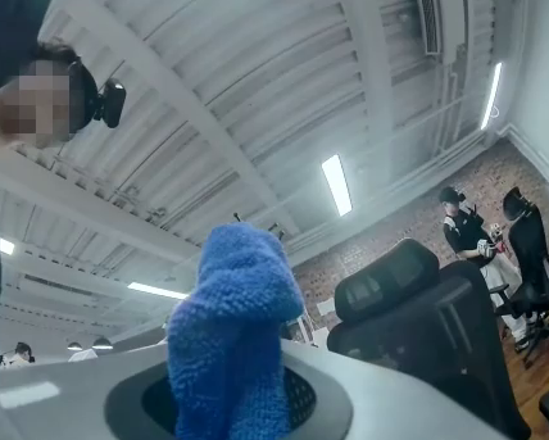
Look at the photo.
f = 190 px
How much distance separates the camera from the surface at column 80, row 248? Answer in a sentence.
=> The surface at column 80, row 248 appears at a camera distance of 6.7 ft.
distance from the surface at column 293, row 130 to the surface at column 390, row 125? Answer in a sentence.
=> The segment joining the surface at column 293, row 130 and the surface at column 390, row 125 has a length of 3.8 ft.
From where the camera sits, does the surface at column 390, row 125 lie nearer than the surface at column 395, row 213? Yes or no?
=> Yes
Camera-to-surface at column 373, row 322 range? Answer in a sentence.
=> The surface at column 373, row 322 appears at a camera distance of 1.8 ft.
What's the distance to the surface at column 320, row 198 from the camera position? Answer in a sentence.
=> The distance between the camera and the surface at column 320, row 198 comes out to 9.4 ft.
